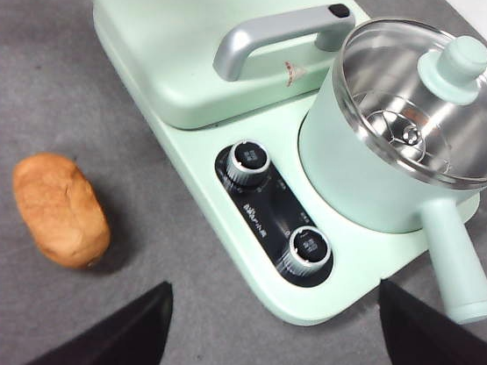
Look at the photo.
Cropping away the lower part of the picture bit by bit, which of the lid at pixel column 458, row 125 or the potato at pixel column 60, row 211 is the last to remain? the lid
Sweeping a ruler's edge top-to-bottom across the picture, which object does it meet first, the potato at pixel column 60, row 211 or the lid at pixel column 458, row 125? the lid
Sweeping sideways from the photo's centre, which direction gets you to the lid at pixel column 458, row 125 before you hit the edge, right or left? right
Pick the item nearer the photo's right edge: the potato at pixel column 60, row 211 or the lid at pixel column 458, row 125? the lid
